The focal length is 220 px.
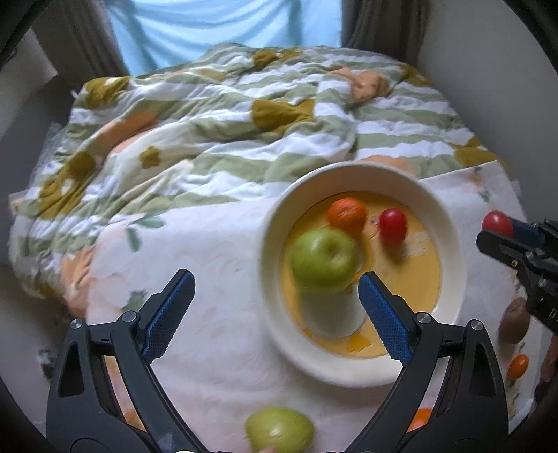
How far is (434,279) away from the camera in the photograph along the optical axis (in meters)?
0.162

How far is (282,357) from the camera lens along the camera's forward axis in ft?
0.501

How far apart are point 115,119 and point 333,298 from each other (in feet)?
2.616

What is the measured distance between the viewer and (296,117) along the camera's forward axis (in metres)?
0.504

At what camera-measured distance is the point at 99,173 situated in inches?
21.54

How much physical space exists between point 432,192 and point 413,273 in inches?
3.24

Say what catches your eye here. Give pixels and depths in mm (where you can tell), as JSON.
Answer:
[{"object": "small red tomato", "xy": [392, 227], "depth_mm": 171}, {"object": "round red fruit", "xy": [497, 223]}, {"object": "brown kiwi", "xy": [514, 320]}, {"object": "green apple", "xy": [324, 260], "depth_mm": 139}, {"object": "white bowl", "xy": [275, 278], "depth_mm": 173}]

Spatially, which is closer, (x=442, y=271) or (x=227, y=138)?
(x=442, y=271)

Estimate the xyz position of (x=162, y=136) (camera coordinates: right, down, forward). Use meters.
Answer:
(-0.316, -0.211, 0.502)

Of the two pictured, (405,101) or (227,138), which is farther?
(405,101)

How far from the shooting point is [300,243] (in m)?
0.149

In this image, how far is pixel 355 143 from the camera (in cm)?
50.2

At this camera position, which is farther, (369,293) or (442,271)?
(442,271)

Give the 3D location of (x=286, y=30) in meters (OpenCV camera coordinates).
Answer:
(0.047, -1.045, 0.900)

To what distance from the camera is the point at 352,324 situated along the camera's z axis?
156 millimetres

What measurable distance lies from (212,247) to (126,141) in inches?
22.97

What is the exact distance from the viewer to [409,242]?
183 mm

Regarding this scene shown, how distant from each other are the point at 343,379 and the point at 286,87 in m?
0.746
